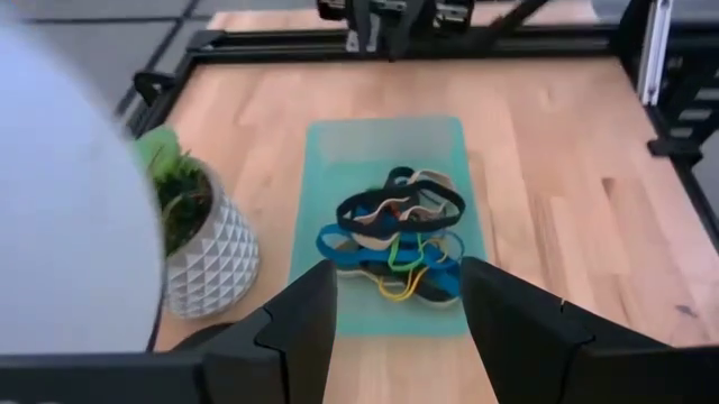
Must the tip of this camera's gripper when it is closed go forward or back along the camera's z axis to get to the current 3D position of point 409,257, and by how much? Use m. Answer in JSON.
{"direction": "forward", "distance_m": 0.265}

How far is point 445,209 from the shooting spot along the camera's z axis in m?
0.435

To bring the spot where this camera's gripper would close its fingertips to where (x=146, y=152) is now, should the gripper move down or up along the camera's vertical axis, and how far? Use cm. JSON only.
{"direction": "up", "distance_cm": 6.5}

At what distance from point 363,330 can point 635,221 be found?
1.104ft

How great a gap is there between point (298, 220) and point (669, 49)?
2.011ft

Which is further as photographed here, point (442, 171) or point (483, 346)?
point (442, 171)

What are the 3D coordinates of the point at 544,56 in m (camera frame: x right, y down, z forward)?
(0.296, -0.244, 0.588)

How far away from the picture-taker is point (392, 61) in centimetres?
60.6

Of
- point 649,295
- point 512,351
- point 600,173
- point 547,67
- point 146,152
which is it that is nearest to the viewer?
point 512,351

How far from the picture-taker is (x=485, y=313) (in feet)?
0.288

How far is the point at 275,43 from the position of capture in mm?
655

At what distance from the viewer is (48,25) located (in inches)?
86.82

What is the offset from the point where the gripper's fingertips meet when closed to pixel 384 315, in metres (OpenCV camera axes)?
(0.013, 0.094, 0.266)

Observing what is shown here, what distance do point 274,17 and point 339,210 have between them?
0.490 m

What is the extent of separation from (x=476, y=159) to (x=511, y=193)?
6.5cm

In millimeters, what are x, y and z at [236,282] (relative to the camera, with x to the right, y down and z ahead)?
(-129, 78, 370)

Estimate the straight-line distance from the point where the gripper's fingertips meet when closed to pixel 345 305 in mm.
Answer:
289

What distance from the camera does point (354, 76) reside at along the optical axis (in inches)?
23.26

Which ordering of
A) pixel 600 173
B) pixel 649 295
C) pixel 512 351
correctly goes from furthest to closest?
pixel 600 173 → pixel 649 295 → pixel 512 351

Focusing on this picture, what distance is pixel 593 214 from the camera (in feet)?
1.394

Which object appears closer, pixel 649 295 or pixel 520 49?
pixel 649 295

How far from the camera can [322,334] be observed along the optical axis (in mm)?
84

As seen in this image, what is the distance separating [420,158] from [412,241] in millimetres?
145

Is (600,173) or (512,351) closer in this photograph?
(512,351)

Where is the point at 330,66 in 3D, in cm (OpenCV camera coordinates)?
(-5.3, -23.5, 61.0)

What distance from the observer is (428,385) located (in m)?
0.338

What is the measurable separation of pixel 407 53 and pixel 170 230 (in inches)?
18.66
